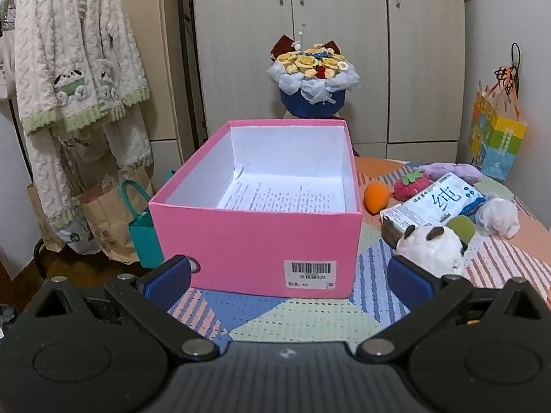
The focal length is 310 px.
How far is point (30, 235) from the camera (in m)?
1.141
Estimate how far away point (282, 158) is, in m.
0.535
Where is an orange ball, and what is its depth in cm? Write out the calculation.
Pixel: (377, 193)
Edges: (371, 214), (380, 182)
Size in the image = √((380 - 371)² + (214 - 182)²) = 33 px
Real size ≈ 5.0 cm
Depth = focal length × real size / size in the image = 310 × 5.0 / 33 = 47.0 cm
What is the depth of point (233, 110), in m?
1.098
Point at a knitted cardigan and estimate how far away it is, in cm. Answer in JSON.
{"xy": [80, 72], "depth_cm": 77.1}
